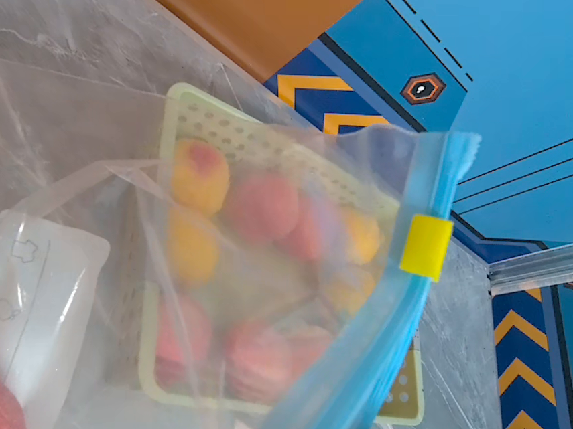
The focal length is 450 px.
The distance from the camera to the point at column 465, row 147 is 156 mm.
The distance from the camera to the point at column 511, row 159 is 649 mm.
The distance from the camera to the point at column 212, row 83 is 472 mm.
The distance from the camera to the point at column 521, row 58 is 521 mm.
